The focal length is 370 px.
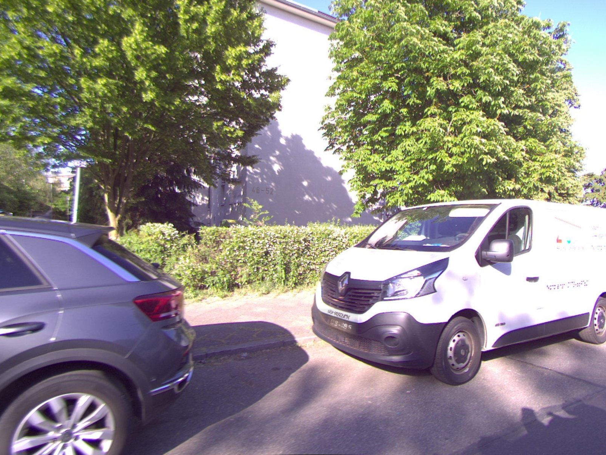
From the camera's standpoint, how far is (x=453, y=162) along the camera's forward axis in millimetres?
9736

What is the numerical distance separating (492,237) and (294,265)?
514 cm

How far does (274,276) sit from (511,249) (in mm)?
5107

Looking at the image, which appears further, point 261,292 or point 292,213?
point 292,213

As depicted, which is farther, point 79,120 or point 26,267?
point 79,120

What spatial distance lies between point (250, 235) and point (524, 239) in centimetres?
512

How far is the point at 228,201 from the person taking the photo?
20425 mm

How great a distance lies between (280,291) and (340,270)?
390 centimetres

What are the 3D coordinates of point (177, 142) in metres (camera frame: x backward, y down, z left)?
(-12.40, -2.66, 4.10)

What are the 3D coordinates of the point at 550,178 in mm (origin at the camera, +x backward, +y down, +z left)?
(-11197, -1434, -7613)

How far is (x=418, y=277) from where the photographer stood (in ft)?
11.7

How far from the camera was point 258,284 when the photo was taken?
7.92m

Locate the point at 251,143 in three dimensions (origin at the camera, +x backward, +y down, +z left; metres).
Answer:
(-18.42, -3.93, 2.52)

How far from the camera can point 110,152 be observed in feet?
32.9

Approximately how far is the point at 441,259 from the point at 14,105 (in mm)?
7782

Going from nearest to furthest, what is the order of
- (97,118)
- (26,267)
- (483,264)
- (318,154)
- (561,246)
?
(26,267)
(483,264)
(561,246)
(97,118)
(318,154)

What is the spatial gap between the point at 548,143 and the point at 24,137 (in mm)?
13601

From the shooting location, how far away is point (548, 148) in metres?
10.9

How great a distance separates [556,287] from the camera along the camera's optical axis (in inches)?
182

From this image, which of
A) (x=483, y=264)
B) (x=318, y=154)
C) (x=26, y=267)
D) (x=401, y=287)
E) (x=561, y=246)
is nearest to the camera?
(x=26, y=267)

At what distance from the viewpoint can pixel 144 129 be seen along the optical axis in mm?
10687

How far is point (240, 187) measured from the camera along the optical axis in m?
18.8

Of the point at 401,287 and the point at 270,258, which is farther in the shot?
the point at 270,258
